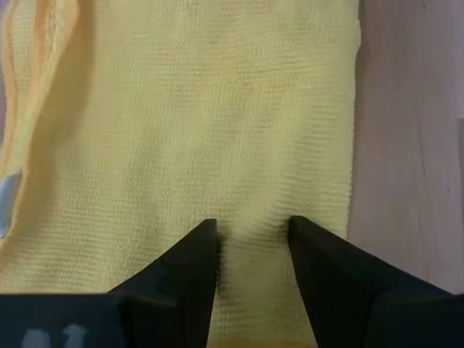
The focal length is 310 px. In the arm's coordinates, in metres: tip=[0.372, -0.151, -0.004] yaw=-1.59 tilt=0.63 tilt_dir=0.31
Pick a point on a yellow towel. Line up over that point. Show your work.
Yellow towel: at (180, 115)
Going straight down, the gripper lands at: (252, 231)
Error right in the image: about -0.027 m
Error up in the image: about 0.045 m
Image right, in the arm's axes = (cos(yaw), sin(yaw)) = (cos(-1.59), sin(-1.59)) = (-0.019, -1.000)
Image up, in the arm's axes = (-sin(yaw), cos(yaw)) = (1.000, -0.019)
Move = error right * image right + error up * image up = -0.027 * (-0.019, -1.000) + 0.045 * (1.000, -0.019) = (0.046, 0.026) m
Goal = tip + move = (0.372, -0.151) + (0.046, 0.026) = (0.418, -0.125) m
Distance to move = sqrt(0.046^2 + 0.026^2) = 0.053 m
Lined up to begin with (within 0.02 m)? 0.053 >= 0.02, so no
